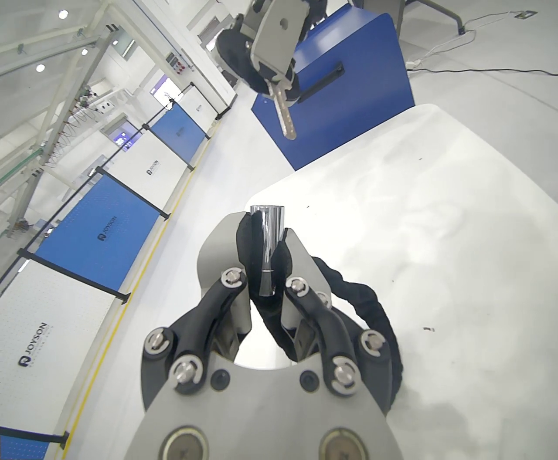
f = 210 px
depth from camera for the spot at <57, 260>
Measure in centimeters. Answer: 214.9 cm
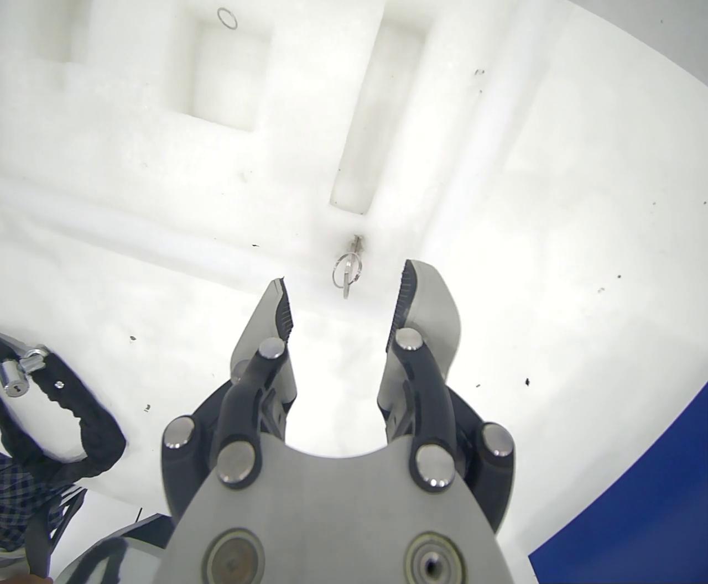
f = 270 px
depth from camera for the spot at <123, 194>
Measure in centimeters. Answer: 14.5 cm
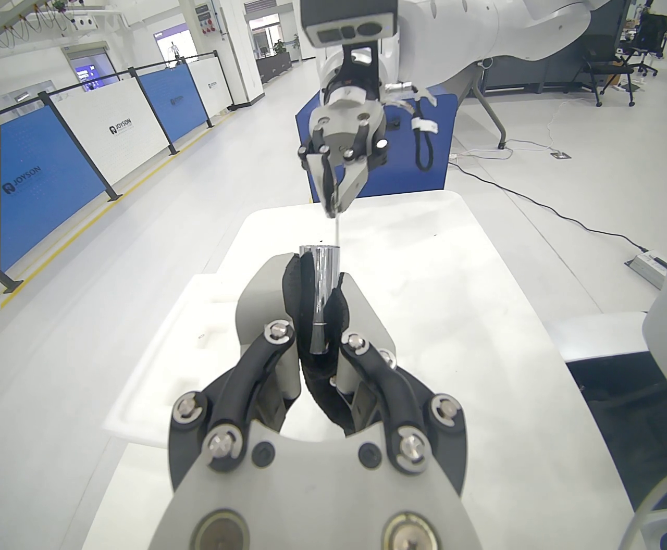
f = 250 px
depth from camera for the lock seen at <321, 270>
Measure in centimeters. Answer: 11.1 cm
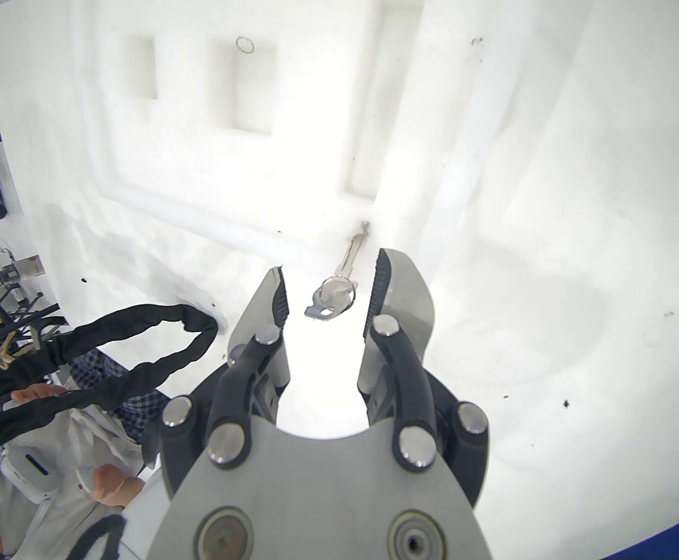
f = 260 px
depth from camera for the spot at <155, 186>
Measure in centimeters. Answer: 20.5 cm
